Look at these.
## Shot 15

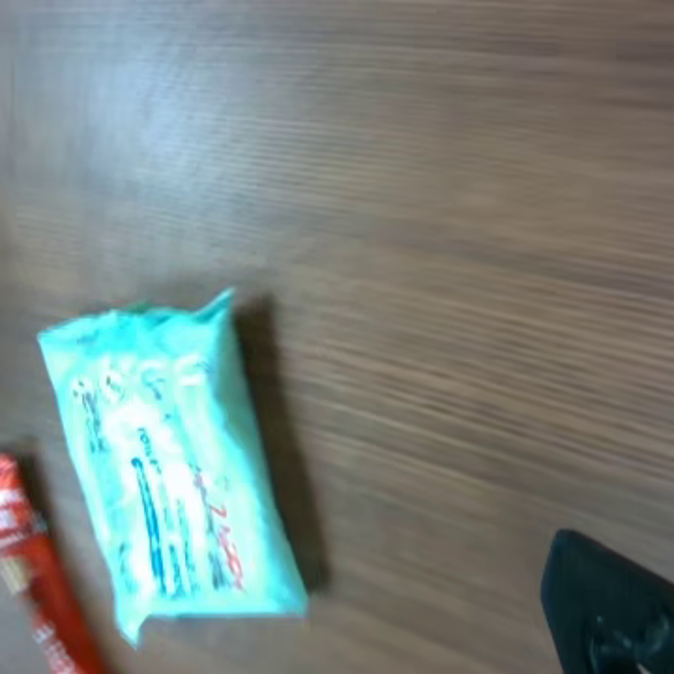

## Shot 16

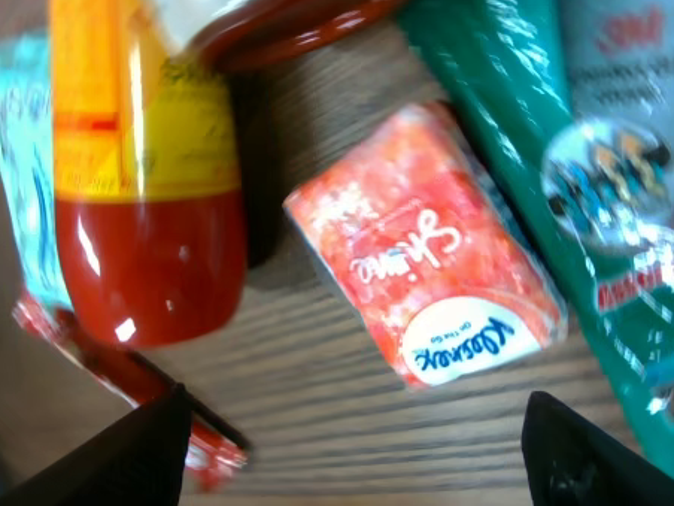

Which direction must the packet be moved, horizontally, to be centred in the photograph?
left
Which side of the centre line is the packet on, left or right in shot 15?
left
